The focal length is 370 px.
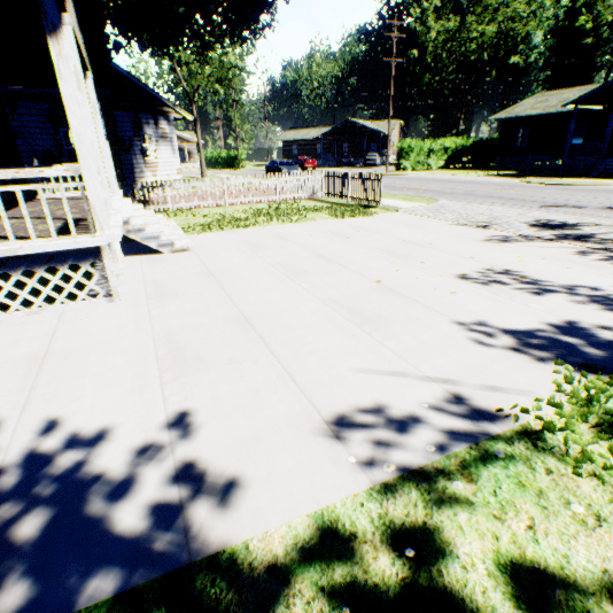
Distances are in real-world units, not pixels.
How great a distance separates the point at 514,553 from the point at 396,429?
1.13m

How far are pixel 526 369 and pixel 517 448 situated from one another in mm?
1293

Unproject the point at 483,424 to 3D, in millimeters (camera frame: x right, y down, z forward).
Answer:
(1486, 994, 3090)

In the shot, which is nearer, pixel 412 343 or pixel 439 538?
pixel 439 538

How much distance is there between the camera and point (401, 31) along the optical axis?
63.6 m

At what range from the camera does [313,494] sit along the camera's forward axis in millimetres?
2476

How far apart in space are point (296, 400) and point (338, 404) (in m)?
0.39

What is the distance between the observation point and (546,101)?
34.8 metres

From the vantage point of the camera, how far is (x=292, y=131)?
71.7m

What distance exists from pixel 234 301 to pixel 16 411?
3.15m

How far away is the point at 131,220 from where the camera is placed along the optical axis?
8.94 meters

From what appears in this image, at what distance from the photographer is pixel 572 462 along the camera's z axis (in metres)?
2.64

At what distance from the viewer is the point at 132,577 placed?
6.51 feet

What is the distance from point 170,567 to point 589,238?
10688mm

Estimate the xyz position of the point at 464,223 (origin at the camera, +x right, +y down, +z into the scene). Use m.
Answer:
(4.79, -2.51, 11.39)

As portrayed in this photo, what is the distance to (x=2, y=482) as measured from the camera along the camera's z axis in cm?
261

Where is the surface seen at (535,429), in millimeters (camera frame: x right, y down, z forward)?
(1816, 986, 2930)

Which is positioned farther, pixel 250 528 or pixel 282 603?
pixel 250 528

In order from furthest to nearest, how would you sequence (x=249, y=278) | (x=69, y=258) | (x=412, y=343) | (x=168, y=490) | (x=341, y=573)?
(x=249, y=278), (x=69, y=258), (x=412, y=343), (x=168, y=490), (x=341, y=573)

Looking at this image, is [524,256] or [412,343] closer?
[412,343]

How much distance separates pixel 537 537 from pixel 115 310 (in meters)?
5.74

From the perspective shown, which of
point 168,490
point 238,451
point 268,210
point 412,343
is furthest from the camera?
point 268,210

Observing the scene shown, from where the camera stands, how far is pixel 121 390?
366 cm
